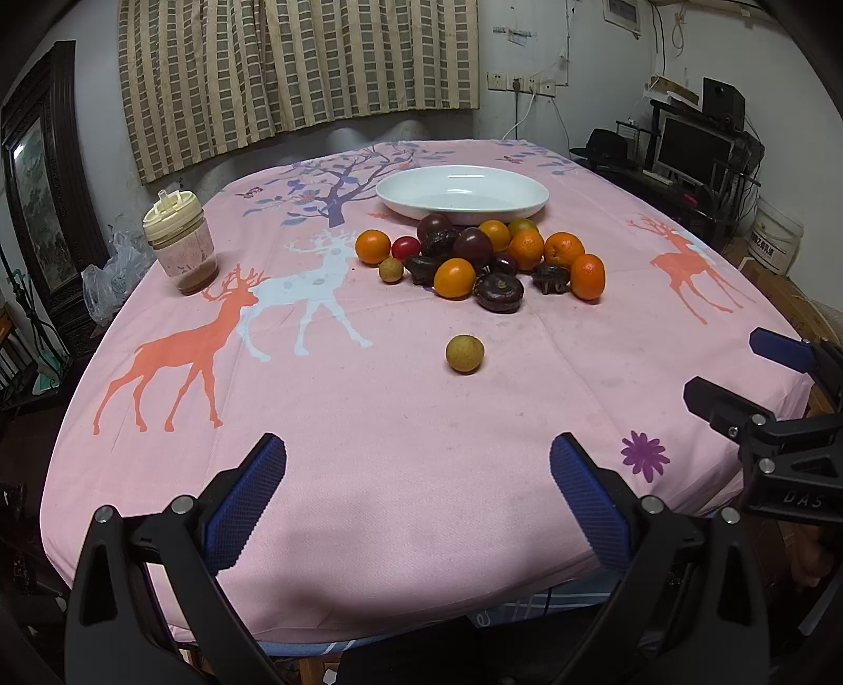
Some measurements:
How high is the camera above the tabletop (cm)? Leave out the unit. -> 16.8
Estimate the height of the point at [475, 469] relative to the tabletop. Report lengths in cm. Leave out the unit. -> 0.0
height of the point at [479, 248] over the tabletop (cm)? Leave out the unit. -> 3.2
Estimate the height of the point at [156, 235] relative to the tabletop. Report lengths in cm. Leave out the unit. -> 9.5
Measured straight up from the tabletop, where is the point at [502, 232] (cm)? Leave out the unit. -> 2.4
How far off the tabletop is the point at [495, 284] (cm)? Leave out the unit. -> 1.5
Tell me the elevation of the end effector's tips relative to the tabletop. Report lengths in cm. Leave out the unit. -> 5.2
